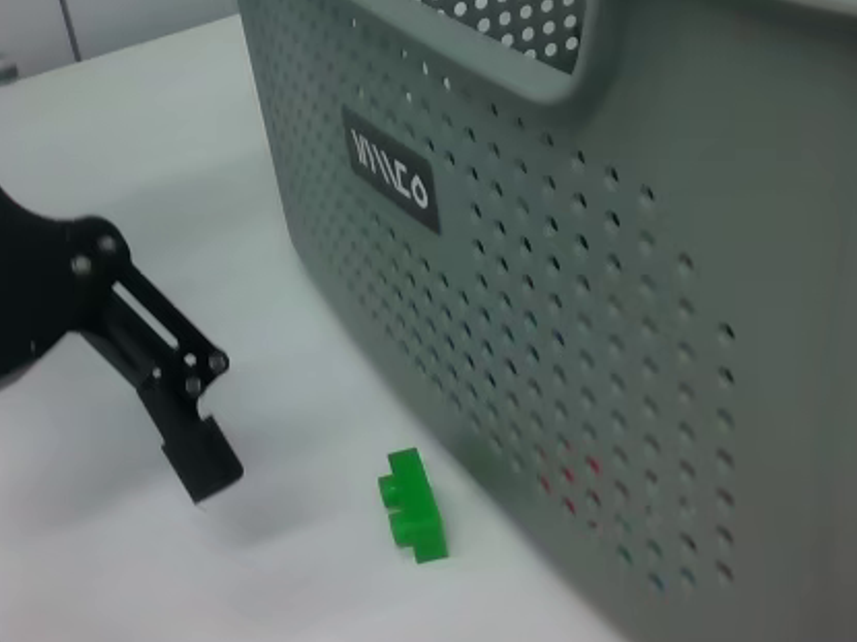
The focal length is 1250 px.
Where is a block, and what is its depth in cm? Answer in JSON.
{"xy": [414, 506], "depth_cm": 35.4}
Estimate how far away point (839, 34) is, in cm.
17.3
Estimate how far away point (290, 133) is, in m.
0.425
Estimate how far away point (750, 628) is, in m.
0.258
